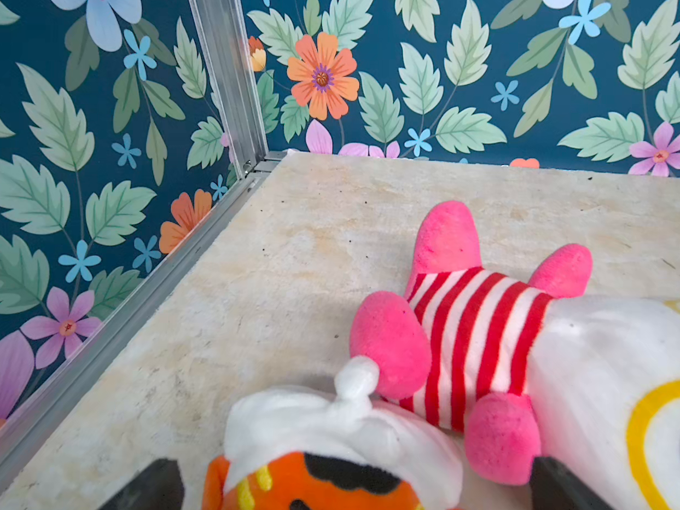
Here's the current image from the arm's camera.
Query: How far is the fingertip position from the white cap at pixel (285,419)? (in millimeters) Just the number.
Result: 48
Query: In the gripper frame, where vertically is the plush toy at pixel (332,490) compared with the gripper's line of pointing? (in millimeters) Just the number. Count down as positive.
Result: +26
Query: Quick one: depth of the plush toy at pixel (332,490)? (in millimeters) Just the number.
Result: 119
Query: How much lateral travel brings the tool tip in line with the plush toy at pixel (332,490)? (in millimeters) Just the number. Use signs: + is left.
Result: +9
